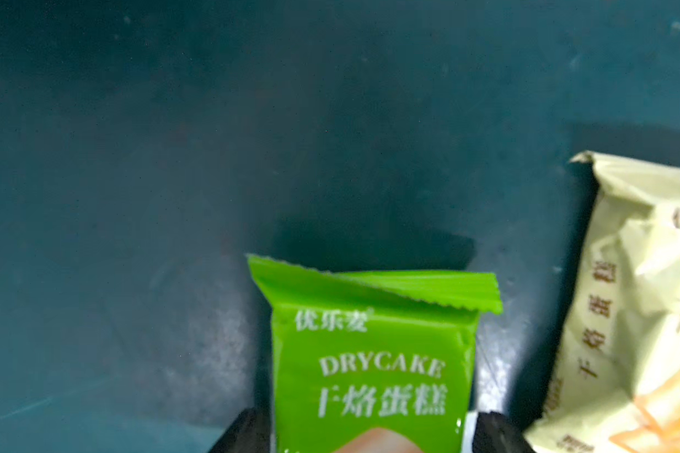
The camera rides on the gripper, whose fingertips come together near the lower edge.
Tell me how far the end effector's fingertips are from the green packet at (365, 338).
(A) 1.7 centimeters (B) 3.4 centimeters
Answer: (B)
